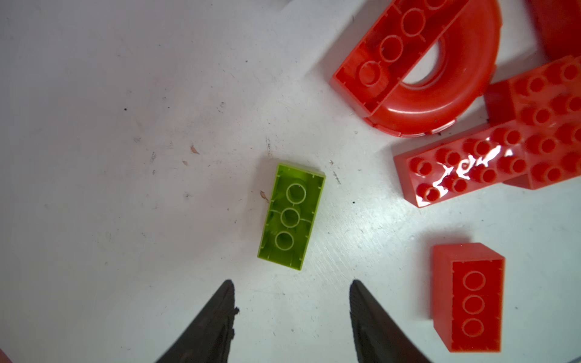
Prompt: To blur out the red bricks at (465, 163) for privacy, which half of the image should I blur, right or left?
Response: right

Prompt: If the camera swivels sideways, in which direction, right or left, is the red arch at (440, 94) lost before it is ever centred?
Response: left

